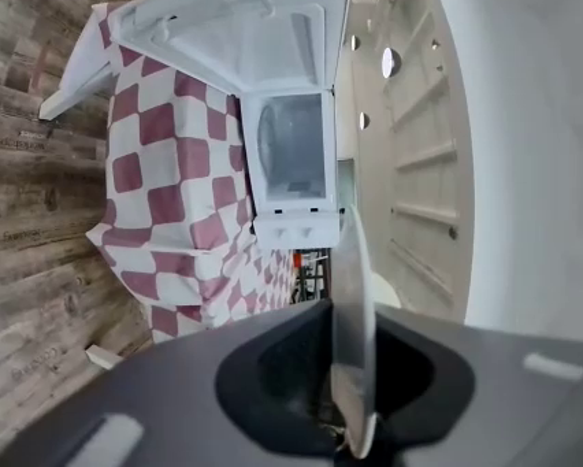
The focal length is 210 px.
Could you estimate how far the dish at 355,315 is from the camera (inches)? around 3.7 in
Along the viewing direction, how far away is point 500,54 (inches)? around 33.0 in
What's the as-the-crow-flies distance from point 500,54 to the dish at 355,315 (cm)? around 259.2 cm
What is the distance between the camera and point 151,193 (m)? around 0.373 m
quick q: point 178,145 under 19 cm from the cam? no
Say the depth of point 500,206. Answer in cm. around 120.9 cm
